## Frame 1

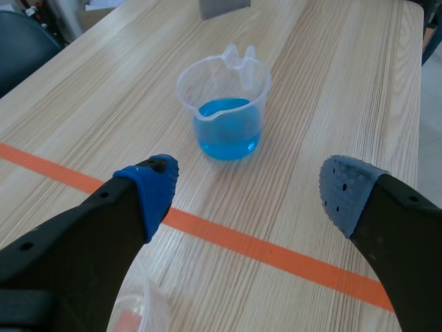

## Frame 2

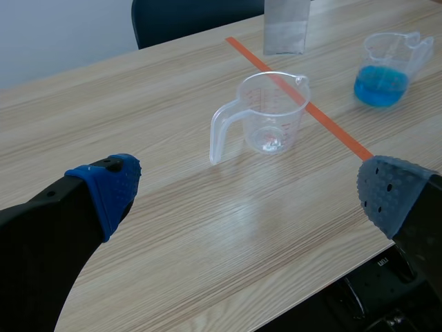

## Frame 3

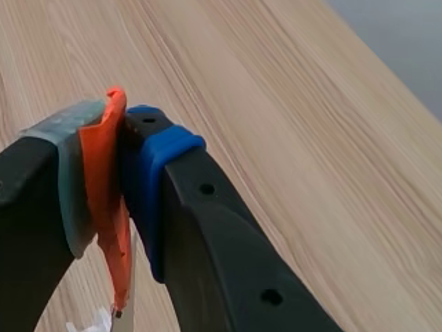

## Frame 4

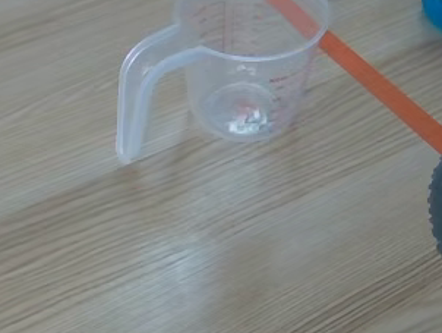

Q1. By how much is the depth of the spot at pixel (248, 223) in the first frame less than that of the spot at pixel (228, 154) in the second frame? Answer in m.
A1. 0.133 meters.

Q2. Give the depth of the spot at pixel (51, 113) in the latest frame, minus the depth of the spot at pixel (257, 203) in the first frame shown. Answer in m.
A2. 0.132 meters.

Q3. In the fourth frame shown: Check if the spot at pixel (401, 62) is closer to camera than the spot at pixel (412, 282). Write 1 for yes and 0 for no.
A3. 0

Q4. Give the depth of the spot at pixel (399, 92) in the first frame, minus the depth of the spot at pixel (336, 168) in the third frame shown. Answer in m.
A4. -0.162 meters.

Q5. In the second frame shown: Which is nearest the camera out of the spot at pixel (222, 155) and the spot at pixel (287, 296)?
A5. The spot at pixel (287, 296).

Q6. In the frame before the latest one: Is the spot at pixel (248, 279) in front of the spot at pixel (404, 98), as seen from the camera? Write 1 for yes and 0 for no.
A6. 1

